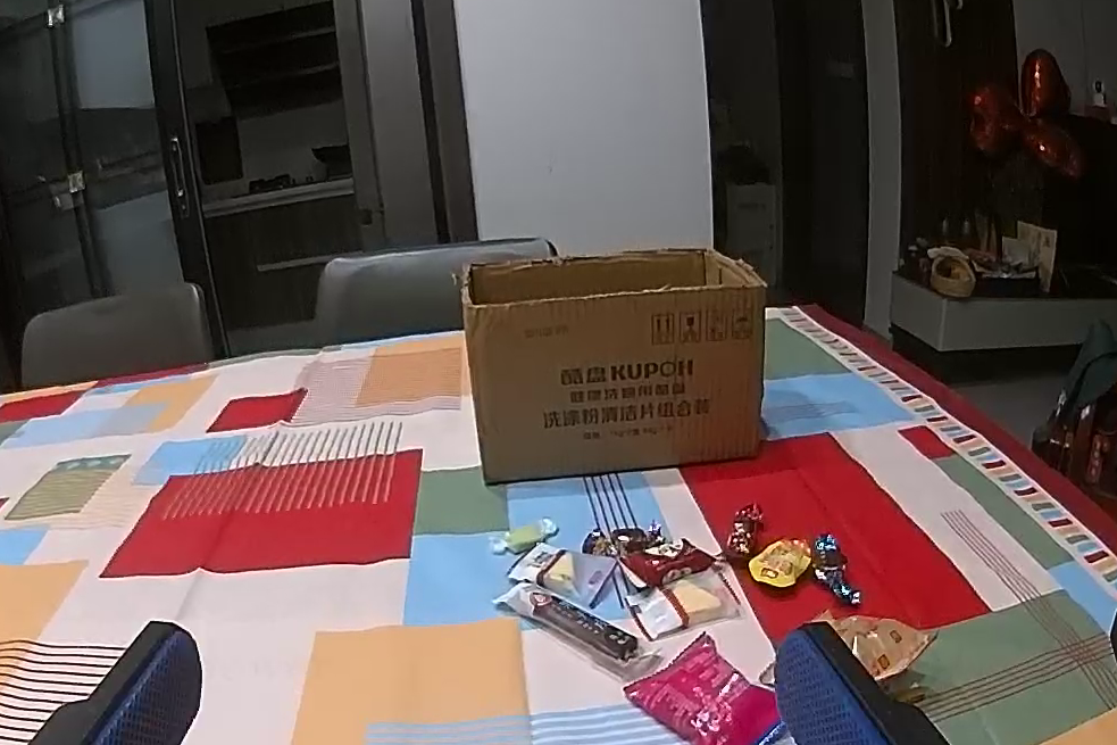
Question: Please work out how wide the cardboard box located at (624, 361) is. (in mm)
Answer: Something like 231mm.

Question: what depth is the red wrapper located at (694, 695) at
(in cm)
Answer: Roughly 31.8cm.

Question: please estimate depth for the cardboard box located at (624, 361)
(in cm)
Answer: I'd estimate 52.2cm.

